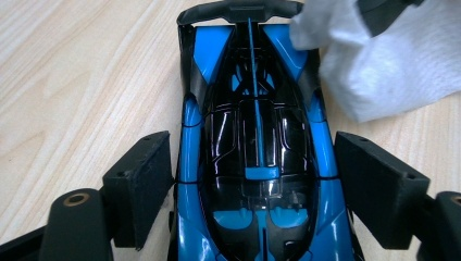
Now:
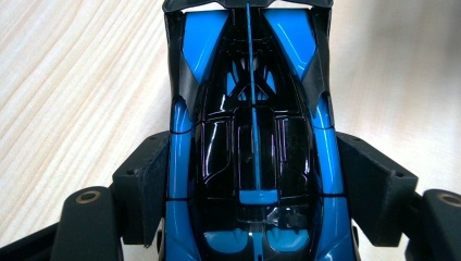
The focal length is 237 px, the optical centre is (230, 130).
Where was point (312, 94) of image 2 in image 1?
moved
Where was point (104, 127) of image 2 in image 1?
[12, 43]
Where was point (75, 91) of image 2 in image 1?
out of view
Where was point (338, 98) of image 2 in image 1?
hidden
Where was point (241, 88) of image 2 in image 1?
moved
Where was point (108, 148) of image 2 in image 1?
[12, 59]
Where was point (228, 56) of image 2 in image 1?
moved
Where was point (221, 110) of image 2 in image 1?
moved
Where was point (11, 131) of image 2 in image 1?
out of view
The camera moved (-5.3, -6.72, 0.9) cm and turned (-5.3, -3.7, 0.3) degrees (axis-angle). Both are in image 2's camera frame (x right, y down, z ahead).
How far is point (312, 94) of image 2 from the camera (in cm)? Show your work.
Match in image 1: it moved, so can't triangulate
Depth by eye ≈ 8.1 cm
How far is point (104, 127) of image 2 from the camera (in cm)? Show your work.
Match in image 1: (12, 43)
Lens distortion: small
With the camera's turn undone = (12, 43) rotated by (5.3, 3.7, -0.3) degrees = (31, 24)
Shift in y = 24 - 127 = -103 px
Pixels from centre = 24 - 130 = -106 px
Depth = (focal length · move down - pixels from centre · move ahead) / shift = (237 · (-6.72) - (-106) · 0.9) / (-103) = (-1592.64 - (-95.4)) / (-103) = -1497.24 / (-103) = 14.5 cm
